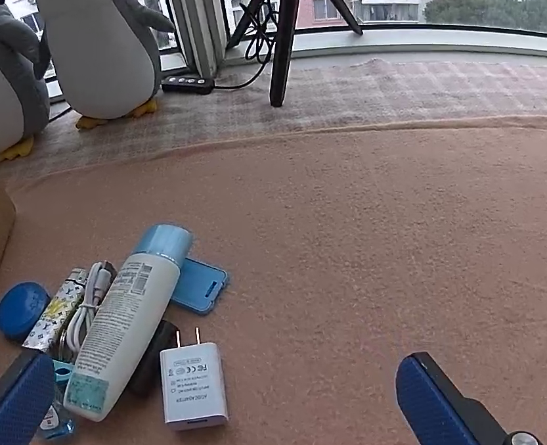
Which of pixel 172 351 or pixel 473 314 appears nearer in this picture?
pixel 172 351

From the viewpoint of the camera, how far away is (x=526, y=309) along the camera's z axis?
24.9 centimetres

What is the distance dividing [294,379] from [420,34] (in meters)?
0.52

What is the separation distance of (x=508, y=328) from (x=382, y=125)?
237 mm

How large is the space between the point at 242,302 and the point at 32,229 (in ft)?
0.73

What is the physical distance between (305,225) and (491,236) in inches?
6.08

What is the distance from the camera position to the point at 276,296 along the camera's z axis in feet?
0.90

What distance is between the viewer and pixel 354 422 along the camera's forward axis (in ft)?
0.70

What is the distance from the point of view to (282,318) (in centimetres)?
26.4

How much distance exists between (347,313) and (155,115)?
32.4 cm

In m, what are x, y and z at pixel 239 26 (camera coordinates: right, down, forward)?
(-0.038, -0.249, 0.473)

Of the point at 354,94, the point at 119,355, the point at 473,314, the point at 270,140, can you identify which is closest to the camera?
the point at 119,355

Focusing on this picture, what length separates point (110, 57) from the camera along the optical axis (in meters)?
0.39

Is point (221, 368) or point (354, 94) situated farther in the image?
point (354, 94)

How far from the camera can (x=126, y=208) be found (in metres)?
0.34

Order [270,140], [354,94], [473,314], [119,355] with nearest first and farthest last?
[119,355], [473,314], [270,140], [354,94]

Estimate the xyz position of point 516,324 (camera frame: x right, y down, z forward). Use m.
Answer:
(0.173, 0.069, 0.243)

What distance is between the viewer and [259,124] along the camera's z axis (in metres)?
0.42

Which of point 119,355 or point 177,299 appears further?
point 177,299

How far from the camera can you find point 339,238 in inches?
12.05

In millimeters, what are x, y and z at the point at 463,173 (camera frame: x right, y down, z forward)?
(177, -46, 346)

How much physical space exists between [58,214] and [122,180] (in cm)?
7.2

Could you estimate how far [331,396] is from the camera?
22.5cm
